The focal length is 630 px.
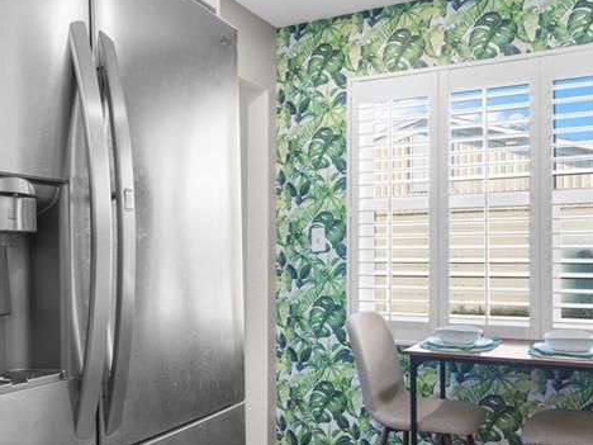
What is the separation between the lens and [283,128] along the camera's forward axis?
376 centimetres

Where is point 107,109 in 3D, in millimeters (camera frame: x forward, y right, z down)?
(1372, -379, -226)

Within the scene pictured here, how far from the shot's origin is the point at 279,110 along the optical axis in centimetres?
378

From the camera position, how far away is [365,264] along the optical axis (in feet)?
11.3

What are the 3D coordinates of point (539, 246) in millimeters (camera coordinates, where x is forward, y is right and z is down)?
(2932, 1181, 117)

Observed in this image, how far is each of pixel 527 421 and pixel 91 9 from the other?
2228mm

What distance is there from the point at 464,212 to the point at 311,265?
94cm

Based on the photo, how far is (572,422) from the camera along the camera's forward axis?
8.13 ft

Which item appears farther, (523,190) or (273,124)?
(273,124)

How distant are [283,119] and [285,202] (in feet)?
1.58

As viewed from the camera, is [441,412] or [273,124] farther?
[273,124]

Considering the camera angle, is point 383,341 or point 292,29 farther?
point 292,29

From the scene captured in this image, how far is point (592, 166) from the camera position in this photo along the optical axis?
2817 mm

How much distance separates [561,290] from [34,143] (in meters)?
2.41

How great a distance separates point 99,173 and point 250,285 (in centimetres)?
250

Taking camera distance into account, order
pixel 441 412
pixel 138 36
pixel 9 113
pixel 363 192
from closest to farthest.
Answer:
pixel 9 113 < pixel 138 36 < pixel 441 412 < pixel 363 192

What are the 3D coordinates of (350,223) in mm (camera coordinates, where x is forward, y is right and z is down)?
(3473, 309, 13)

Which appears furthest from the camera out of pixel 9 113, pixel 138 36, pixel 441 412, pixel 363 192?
pixel 363 192

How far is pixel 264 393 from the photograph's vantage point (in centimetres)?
362

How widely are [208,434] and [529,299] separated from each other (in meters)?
1.89

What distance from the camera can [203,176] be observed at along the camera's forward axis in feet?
5.50

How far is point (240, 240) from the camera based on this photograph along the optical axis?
1.81 metres

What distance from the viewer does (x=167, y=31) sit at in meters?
1.60
